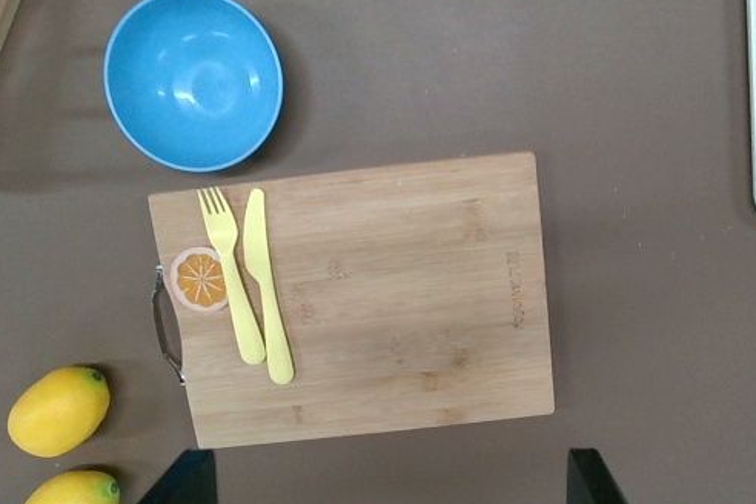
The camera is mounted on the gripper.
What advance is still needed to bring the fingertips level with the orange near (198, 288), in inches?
13.7 inches along the approach axis.
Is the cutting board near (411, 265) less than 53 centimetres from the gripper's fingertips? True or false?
true
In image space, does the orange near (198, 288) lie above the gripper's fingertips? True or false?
True.
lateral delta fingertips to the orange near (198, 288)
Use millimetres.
Estimate: 189 millimetres left.
